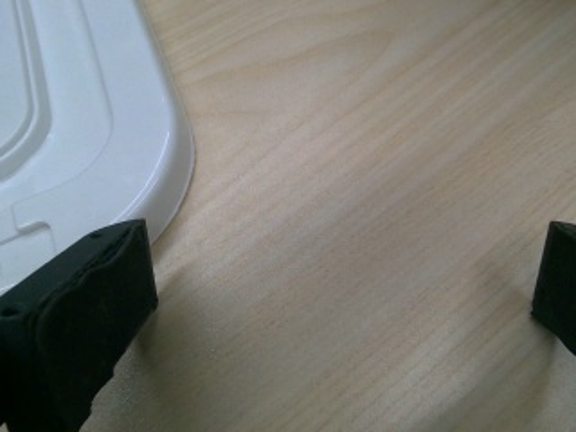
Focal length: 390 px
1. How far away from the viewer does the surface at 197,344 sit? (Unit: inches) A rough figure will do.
4in.
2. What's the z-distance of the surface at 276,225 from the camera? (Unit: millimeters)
The camera is 107mm from the surface at 276,225.
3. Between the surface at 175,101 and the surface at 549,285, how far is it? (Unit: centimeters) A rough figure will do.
11cm
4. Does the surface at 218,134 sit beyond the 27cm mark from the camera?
No
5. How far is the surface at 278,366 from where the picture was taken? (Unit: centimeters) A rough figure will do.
9cm, roughly.
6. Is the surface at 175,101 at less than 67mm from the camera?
No
